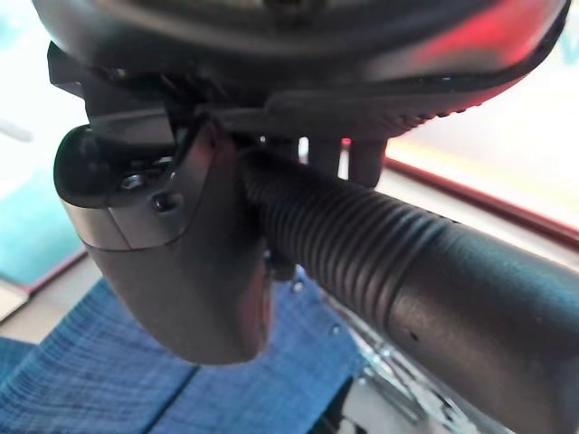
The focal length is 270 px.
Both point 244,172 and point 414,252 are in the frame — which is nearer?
point 414,252

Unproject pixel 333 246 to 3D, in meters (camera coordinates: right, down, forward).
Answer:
(0.011, 0.005, 0.065)

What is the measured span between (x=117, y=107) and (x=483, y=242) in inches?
3.08

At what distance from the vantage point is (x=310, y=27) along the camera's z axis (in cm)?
4.2

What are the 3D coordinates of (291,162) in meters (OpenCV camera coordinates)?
(0.001, -0.020, 0.087)

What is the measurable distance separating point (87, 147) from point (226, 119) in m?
0.03

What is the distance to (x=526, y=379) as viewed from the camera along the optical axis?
0.146 feet

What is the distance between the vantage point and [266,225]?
0.08 m

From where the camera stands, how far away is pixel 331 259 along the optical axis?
66 mm

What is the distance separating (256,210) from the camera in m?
0.08

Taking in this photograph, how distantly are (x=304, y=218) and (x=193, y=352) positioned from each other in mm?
52

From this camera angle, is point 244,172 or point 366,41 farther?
point 244,172

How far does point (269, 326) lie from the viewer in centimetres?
10.3

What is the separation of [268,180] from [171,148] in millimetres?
31

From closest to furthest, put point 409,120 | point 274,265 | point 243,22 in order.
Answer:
point 243,22
point 409,120
point 274,265

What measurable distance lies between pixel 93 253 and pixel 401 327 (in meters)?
0.07

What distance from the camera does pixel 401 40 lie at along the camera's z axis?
0.04m

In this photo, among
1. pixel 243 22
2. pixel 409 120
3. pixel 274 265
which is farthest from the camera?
pixel 274 265

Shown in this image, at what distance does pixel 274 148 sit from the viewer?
0.09 meters

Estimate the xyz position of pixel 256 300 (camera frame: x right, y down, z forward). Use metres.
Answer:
(-0.010, 0.023, 0.085)

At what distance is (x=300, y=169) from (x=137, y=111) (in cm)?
4.4

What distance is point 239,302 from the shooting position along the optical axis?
0.252 ft

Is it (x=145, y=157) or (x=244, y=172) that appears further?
(x=244, y=172)
